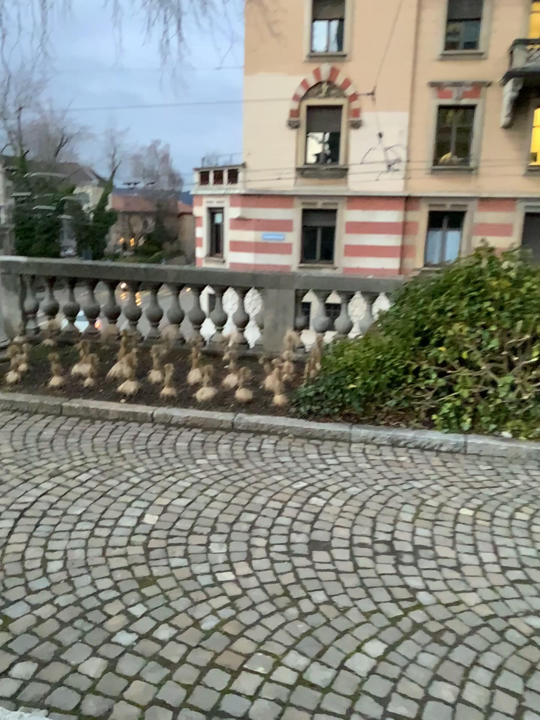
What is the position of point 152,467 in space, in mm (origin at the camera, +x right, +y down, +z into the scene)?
(-782, 767, 3973)

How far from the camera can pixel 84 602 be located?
2523 millimetres

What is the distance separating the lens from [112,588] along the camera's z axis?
2629 millimetres

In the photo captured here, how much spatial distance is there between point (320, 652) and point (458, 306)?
3.11 metres

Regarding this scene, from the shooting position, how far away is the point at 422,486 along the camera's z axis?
3.81m

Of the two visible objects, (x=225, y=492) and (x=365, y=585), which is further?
(x=225, y=492)

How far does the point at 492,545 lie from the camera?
3.12 m

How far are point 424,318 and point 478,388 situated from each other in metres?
0.69

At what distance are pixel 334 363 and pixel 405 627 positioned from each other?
105 inches

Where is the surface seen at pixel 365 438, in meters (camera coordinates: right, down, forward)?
(0.75, 0.67, 4.62)

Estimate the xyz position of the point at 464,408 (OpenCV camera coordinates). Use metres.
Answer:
(1.54, 0.44, 4.69)

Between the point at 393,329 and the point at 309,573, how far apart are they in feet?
8.32

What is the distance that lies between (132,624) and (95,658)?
8.5 inches

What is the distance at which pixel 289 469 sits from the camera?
4.02m

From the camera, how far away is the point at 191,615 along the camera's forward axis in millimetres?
2467

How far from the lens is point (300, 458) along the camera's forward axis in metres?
4.21

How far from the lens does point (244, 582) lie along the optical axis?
271cm

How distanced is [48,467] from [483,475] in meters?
2.91

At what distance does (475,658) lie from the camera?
7.53 feet
